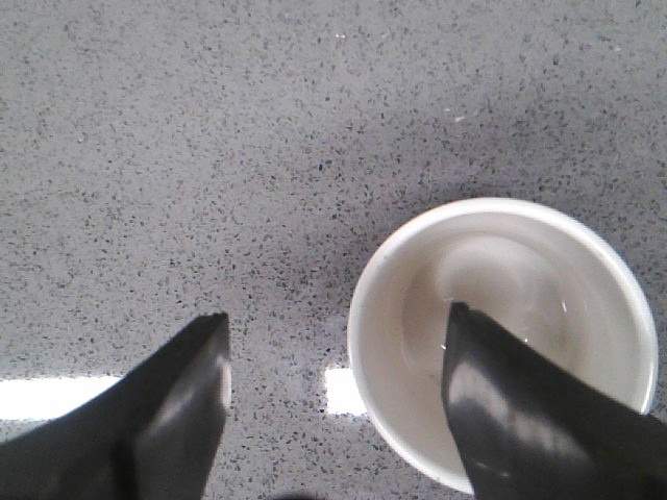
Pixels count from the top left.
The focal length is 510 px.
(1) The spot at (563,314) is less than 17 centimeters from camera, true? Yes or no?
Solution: No
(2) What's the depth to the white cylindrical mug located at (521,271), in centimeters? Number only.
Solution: 24.6
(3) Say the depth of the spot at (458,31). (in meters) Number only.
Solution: 0.268
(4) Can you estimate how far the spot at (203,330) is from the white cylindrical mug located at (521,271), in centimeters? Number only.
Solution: 18.2
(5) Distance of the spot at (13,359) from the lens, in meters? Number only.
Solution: 0.313
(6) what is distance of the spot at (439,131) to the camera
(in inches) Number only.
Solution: 10.4
